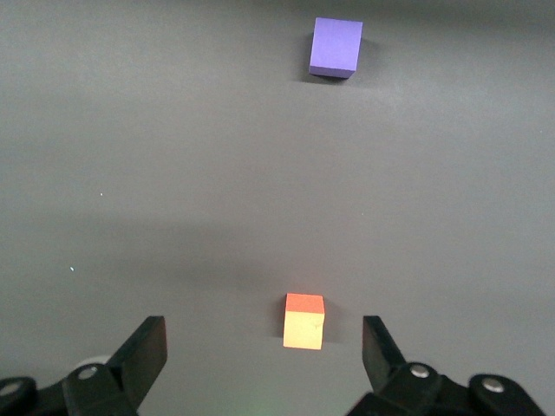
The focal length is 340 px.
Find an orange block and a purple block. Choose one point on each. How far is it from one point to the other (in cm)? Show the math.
Orange block: at (303, 328), depth ≈ 51.7 cm
Purple block: at (336, 42), depth ≈ 43.0 cm
Offset across the image ≈ 40.1 cm
Depth offset = 51.7 − 43.0 = 8.7 cm
Distance = √(offset across the image² + depth offset²) = √(40.1² + 8.7²) = 41.0 cm
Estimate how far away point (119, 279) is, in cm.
58.9
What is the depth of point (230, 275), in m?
0.573
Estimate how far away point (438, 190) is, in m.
0.520
